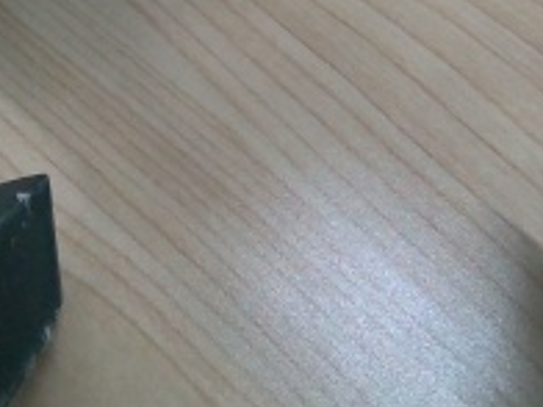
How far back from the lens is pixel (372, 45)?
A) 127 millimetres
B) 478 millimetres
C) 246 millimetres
A
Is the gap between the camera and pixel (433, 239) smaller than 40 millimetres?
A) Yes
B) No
B
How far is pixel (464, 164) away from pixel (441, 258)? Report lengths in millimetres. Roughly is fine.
20 millimetres
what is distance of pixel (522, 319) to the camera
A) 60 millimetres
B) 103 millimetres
B
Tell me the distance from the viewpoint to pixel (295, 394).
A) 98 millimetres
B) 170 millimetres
A
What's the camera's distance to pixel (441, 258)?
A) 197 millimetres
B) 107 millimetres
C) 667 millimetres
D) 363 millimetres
B
